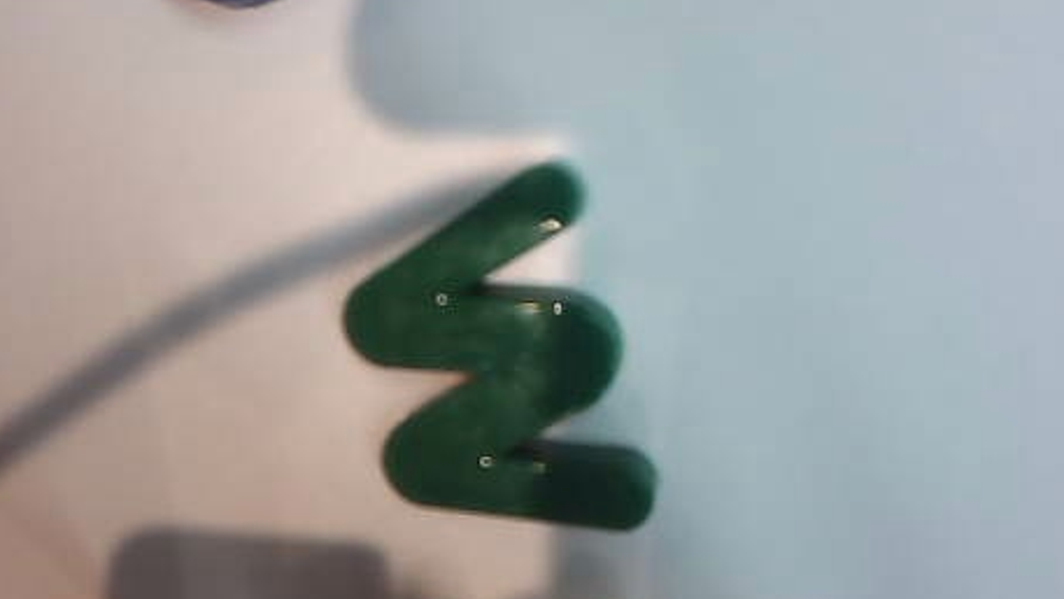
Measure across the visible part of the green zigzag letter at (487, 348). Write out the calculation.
True size ≈ 2.7 cm
Endpoints: (454, 222), (532, 515)
Size in pixels = √((532 − 454)² + (515 − 222)²) = 303 px
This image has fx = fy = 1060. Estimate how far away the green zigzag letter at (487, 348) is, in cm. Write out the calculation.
Depth = focal length × true size / size in pixels = 1060 × 2.7 / 303 = 9.4 cm
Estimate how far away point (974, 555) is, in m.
0.092
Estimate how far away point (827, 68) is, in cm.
8.6
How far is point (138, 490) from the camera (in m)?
0.106
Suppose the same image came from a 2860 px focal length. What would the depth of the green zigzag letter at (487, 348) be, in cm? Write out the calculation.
Depth = focal length × true size / size in pixels = 2860 × 2.7 / 303 = 25.5 cm
